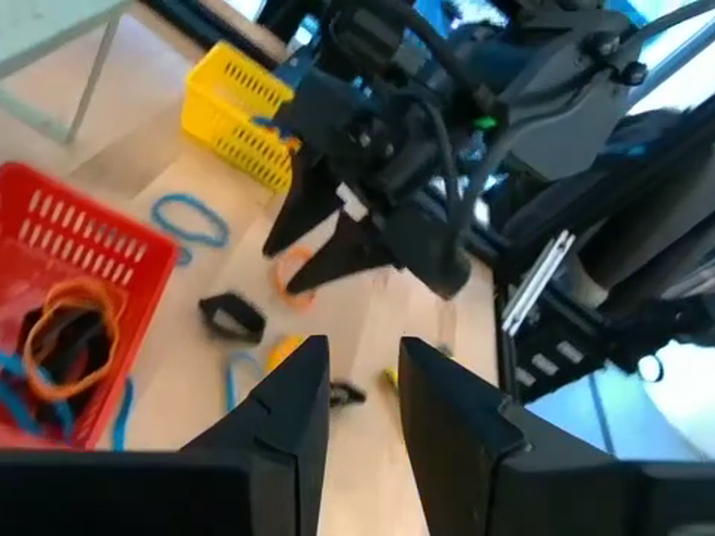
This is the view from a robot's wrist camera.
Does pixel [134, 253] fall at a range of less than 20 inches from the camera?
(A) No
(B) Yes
B

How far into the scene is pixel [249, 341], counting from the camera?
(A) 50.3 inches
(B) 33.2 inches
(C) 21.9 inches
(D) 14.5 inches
D

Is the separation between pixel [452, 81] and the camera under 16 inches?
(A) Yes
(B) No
A

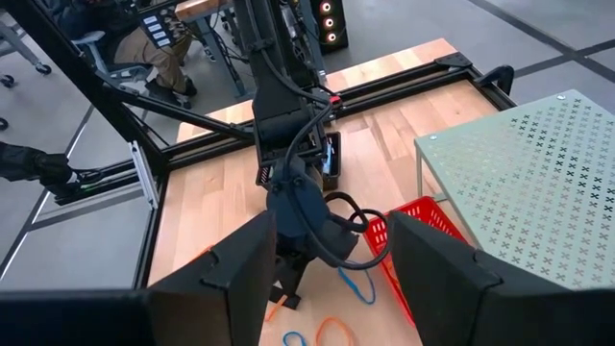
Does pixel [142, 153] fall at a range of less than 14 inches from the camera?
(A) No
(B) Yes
A

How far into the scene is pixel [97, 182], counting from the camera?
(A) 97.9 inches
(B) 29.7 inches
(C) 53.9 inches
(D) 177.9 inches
B

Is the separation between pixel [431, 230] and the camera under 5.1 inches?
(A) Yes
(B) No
A

